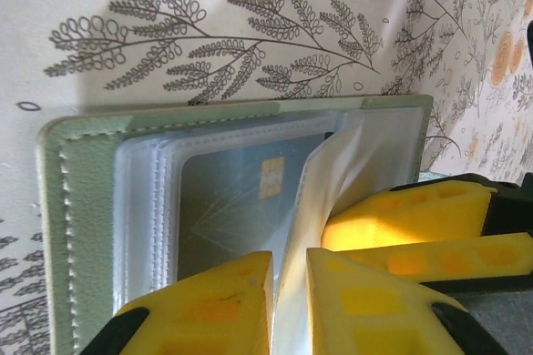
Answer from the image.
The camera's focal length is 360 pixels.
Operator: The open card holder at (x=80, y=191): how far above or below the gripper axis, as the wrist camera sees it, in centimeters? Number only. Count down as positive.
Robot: -3.2
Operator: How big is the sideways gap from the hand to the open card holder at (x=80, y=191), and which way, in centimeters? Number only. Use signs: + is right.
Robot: -4.1
